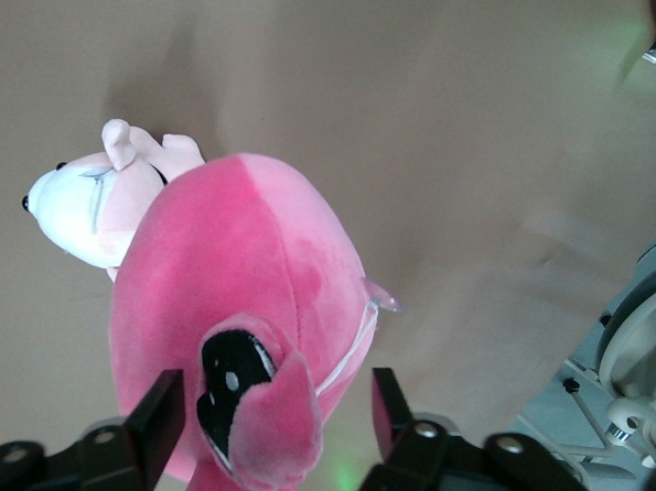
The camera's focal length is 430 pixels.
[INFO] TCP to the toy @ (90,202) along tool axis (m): 0.185
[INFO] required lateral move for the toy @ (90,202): left
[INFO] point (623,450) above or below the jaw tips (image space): below
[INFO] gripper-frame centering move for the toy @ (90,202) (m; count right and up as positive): -0.159, 0.060
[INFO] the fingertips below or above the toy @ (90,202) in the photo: below
